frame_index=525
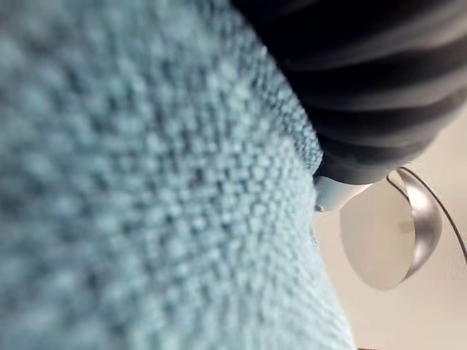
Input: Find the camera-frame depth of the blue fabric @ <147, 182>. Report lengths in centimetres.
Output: 6.1
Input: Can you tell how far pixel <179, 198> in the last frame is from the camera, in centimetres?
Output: 6.4
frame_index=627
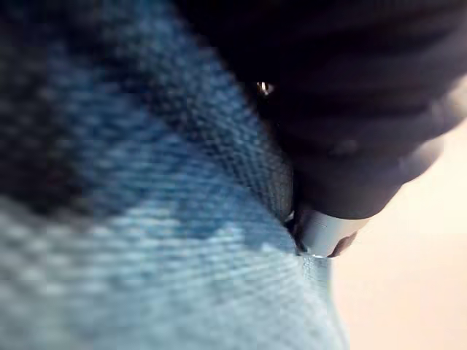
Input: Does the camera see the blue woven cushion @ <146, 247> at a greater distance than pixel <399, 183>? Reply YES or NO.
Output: NO
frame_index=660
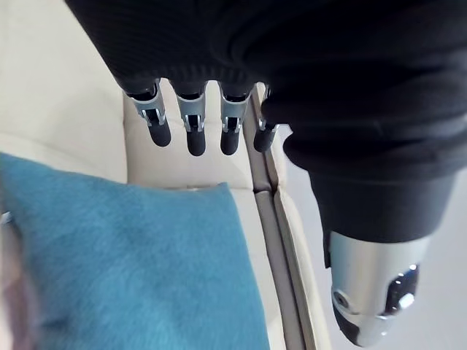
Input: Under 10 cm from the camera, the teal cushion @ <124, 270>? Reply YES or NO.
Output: NO
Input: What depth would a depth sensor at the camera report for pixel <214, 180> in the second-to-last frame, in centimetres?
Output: 7.1
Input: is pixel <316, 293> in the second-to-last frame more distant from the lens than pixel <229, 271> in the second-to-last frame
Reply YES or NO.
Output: YES
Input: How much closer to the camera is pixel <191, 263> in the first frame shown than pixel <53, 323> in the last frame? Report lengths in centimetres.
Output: 7.8
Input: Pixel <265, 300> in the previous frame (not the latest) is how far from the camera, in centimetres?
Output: 7.2
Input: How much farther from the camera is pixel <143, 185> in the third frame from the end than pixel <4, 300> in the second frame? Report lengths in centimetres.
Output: 2.4
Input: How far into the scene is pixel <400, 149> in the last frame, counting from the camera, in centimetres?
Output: 5.2
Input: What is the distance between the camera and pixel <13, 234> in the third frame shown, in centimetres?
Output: 15.6
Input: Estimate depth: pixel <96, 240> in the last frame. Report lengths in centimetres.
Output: 16.8
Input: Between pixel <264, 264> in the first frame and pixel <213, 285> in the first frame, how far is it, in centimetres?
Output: 1.9
